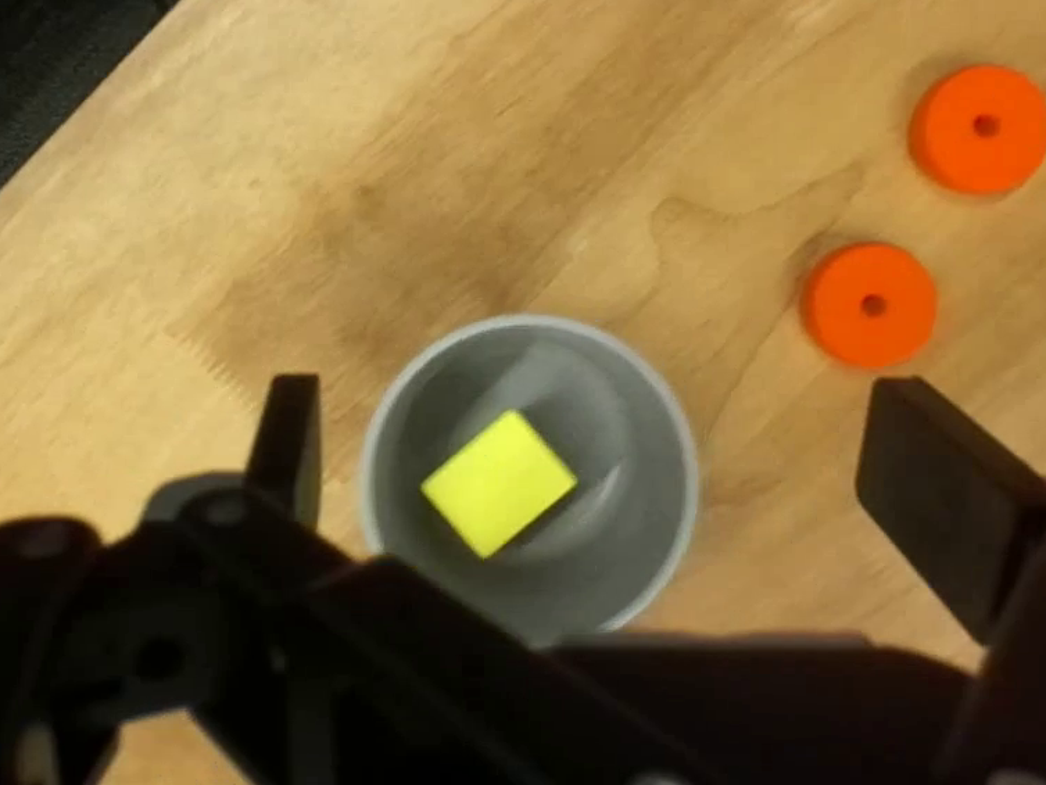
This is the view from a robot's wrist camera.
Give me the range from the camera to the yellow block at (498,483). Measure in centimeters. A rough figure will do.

29 centimeters.

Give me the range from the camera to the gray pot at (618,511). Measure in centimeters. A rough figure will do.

30 centimeters.

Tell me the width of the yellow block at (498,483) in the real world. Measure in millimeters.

36 millimeters.

